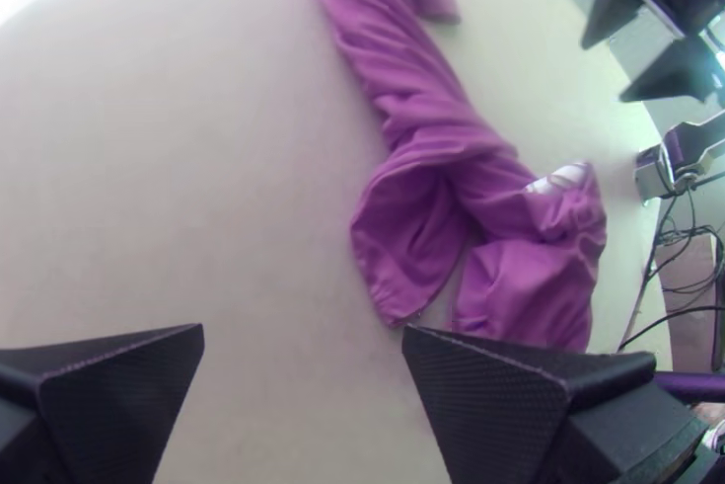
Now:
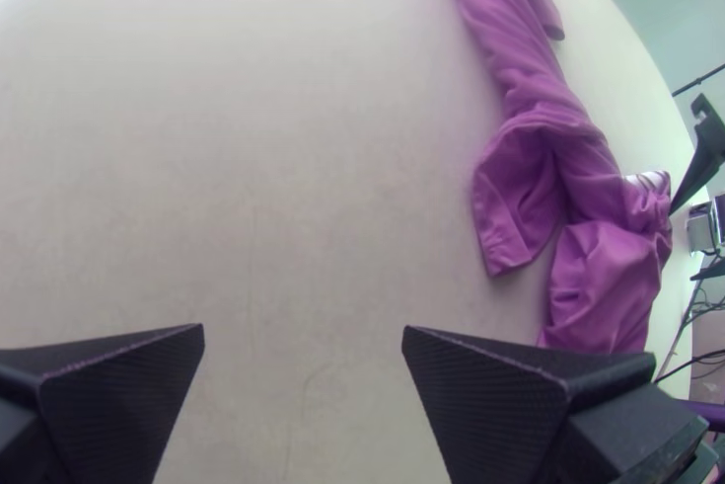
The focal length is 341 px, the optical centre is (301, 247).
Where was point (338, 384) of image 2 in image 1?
[259, 447]
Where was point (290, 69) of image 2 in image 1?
[154, 169]
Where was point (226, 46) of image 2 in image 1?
[95, 159]
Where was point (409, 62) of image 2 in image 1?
[273, 120]
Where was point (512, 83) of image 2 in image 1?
[387, 113]
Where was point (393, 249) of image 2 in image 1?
[279, 326]
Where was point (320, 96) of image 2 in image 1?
[185, 192]
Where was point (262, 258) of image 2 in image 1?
hidden
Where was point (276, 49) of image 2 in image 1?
[139, 150]
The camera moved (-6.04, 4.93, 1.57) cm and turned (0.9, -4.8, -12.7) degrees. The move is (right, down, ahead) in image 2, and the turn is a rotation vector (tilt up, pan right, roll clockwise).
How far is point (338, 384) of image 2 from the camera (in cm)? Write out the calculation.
Match in image 1: (259, 447)
Lens distortion: too large to triangulate
Depth by eye ≈ 17.9 cm
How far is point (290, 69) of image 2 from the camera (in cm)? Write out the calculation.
Match in image 1: (154, 169)
Lens distortion: too large to triangulate
Depth by eye ≈ 20.2 cm
